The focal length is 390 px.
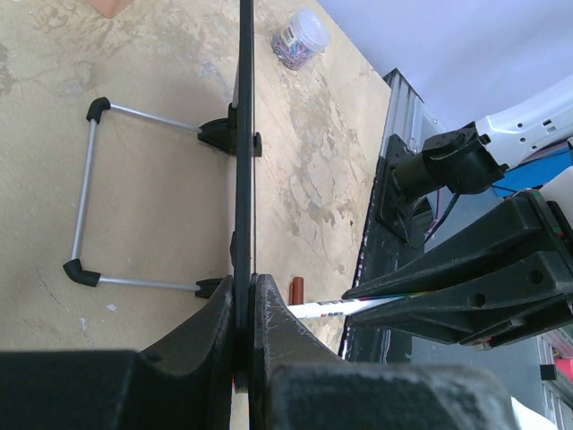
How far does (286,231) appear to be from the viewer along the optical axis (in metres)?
0.422

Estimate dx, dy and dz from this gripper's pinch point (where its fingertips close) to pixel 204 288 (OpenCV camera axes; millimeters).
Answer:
(-57, 36, 180)

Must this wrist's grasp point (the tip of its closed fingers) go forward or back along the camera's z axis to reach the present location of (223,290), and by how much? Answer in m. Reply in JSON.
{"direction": "back", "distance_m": 0.027}

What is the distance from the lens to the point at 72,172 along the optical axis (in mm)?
289

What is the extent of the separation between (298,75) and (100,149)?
32.5 centimetres

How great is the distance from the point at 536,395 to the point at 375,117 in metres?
0.584

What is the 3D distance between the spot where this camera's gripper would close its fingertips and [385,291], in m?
0.132

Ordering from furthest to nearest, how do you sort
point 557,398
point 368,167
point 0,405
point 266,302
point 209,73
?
point 557,398
point 368,167
point 209,73
point 266,302
point 0,405

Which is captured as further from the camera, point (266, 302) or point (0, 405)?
point (266, 302)

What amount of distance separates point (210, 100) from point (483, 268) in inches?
12.28

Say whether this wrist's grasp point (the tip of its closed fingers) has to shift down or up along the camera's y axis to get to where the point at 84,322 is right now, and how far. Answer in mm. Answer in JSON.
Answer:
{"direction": "down", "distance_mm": 48}

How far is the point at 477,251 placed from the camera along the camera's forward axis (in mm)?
222

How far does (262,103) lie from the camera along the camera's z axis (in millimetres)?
472

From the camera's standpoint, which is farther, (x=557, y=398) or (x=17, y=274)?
(x=557, y=398)

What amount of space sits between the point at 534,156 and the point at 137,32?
0.691 meters

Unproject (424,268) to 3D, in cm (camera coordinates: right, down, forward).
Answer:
(8.5, 3.3, 23.9)

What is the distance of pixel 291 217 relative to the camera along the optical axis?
0.437m

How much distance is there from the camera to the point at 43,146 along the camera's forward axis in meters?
0.281

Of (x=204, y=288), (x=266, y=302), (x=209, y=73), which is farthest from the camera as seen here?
(x=209, y=73)

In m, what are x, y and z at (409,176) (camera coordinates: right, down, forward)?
(0.182, -0.058, 0.579)

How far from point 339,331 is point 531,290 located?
25.4 centimetres

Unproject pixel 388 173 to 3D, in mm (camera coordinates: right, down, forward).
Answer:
(156, -64, 600)

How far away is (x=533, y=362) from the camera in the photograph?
75.0cm

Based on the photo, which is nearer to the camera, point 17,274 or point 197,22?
point 17,274

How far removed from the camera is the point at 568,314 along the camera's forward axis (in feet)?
0.664

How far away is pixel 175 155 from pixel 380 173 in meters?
0.343

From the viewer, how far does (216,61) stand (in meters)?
0.441
